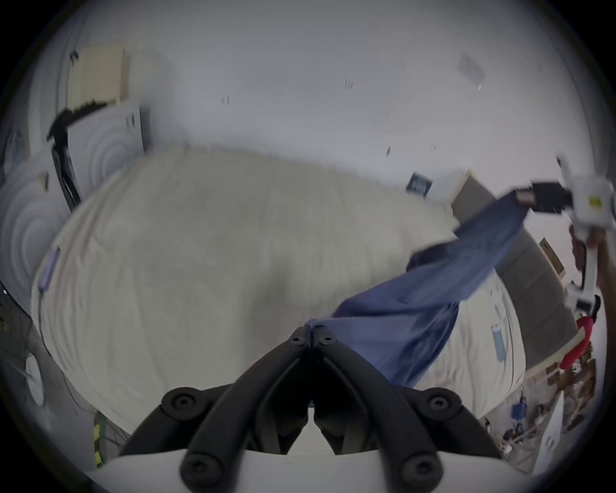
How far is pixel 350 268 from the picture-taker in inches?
18.93

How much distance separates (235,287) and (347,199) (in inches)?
23.43

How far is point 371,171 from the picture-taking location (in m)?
0.992

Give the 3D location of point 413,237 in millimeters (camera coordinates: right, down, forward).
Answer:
(434, -40, 679)

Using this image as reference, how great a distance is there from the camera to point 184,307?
30.3cm

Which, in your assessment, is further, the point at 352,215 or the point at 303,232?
the point at 352,215

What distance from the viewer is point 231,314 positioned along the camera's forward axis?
0.324m

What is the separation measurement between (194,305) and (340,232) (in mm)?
458

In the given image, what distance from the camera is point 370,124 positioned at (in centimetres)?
80.8

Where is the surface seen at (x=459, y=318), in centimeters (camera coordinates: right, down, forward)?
(48.6, 23.1, 42.5)

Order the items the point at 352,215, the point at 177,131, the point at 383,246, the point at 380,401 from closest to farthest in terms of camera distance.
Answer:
the point at 380,401 → the point at 383,246 → the point at 352,215 → the point at 177,131

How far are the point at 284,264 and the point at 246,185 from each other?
0.407m

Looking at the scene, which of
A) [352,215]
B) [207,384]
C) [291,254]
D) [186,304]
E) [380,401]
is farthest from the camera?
[352,215]

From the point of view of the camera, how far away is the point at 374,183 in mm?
1033

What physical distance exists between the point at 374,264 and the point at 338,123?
30.60 inches

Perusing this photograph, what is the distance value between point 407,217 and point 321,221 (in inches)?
19.17

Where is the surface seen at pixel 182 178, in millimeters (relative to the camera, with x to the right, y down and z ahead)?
(-527, -285, 611)

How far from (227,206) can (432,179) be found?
1193 mm

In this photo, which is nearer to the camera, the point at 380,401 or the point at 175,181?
the point at 380,401

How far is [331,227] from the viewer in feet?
1.934

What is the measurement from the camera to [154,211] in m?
0.452

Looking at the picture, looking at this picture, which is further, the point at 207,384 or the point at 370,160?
the point at 370,160

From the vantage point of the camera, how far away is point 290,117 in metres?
0.817
